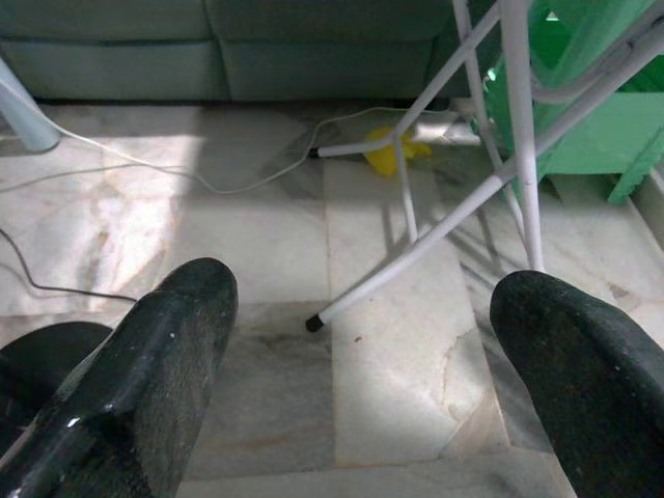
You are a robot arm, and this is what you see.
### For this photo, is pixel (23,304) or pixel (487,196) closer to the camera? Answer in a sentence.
In the depth comparison of pixel (23,304) and pixel (487,196), the closer one is pixel (487,196).

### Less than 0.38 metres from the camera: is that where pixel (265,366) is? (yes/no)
no

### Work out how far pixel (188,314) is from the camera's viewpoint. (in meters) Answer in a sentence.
Looking through the camera, pixel (188,314) is about 0.072 metres away.

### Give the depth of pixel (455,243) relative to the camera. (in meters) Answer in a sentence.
The camera is separated from pixel (455,243) by 0.975 metres.

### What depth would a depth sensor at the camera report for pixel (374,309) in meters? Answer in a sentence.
The camera sees pixel (374,309) at a depth of 0.866 metres.

